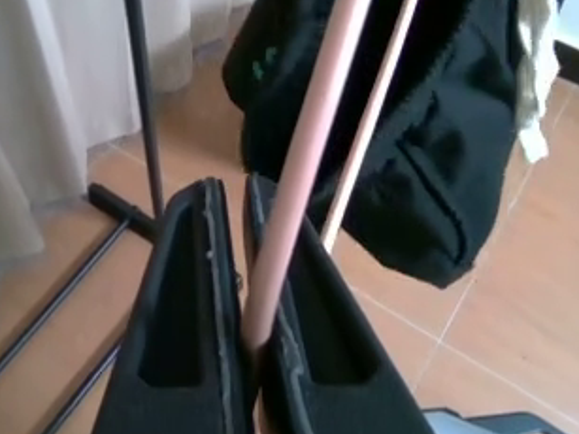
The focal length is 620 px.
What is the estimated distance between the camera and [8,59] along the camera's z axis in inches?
35.46

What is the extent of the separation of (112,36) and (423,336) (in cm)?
83.0

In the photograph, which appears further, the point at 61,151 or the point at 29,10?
the point at 61,151

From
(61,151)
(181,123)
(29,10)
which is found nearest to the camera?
(29,10)

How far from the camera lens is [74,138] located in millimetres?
1157

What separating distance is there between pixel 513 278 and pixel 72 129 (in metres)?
0.942

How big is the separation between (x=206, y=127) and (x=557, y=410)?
952mm

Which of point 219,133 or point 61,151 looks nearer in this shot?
point 61,151

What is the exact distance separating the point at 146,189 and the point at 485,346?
778 mm

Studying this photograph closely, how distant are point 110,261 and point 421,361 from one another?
664 millimetres

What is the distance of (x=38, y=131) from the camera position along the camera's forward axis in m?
1.092

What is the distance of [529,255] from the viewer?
4.547 ft

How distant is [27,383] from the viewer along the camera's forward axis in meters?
1.134

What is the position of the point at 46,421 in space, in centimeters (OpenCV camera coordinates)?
(-45.9, 38.9, 110.2)

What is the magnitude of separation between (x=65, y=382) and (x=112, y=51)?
65.0 centimetres

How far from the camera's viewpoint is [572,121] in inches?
63.22

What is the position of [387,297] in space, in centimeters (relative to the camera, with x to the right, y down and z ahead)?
(19.2, 16.3, 129.6)

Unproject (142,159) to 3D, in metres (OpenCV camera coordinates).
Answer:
(-0.350, -0.137, 1.432)

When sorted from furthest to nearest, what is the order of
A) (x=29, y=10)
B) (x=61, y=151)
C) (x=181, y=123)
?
(x=181, y=123)
(x=61, y=151)
(x=29, y=10)

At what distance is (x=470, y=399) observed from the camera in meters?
1.200

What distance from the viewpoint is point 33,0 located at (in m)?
0.842

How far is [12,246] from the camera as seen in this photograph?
3.875 feet
